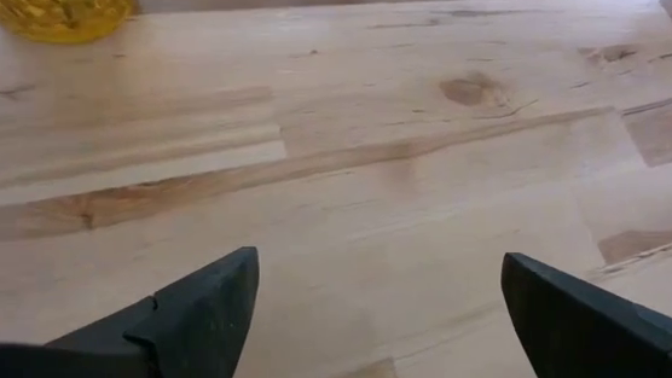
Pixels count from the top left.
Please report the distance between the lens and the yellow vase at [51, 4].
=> roughly 163 mm
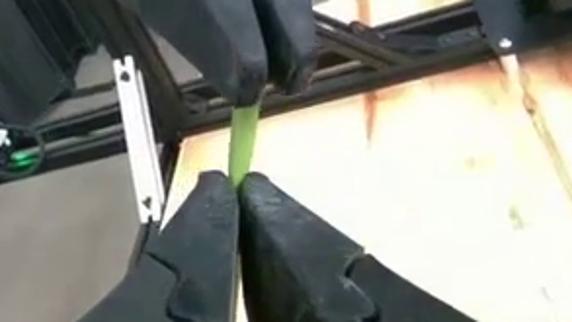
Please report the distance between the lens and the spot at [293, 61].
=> roughly 93 mm
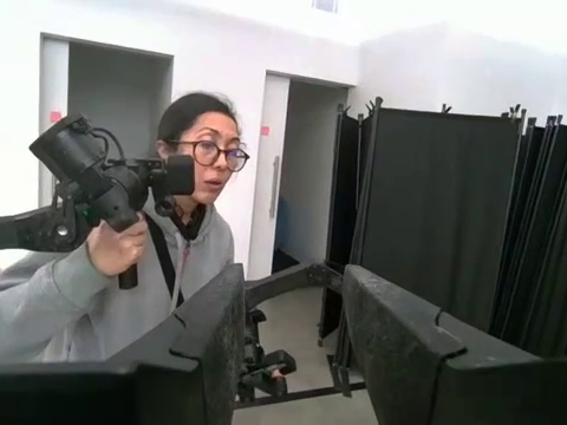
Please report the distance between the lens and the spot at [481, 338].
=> roughly 65 mm
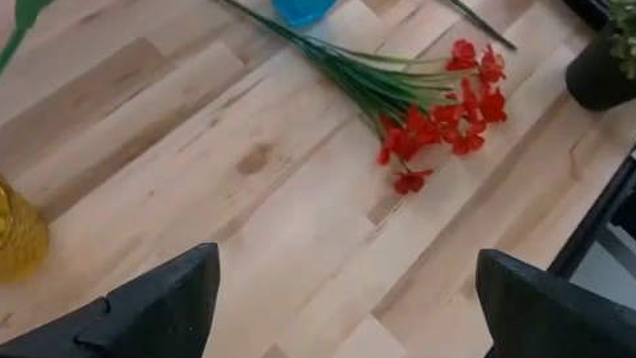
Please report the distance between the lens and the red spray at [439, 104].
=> roughly 388 mm
